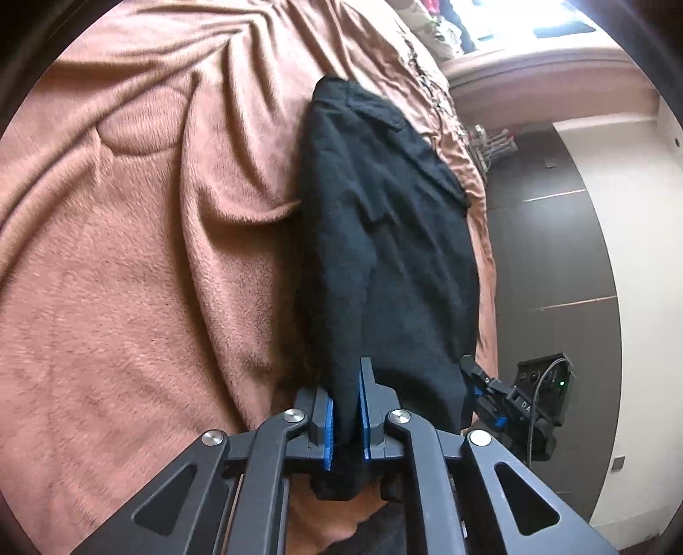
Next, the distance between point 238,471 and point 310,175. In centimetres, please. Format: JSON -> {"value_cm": 14.8}
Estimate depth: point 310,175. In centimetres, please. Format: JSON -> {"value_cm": 14.2}
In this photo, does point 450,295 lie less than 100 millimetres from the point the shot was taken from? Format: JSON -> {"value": false}
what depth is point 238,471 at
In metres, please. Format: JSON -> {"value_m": 0.062}
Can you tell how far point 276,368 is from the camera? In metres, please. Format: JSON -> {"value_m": 0.128}
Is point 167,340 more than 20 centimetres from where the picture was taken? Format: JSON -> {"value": false}
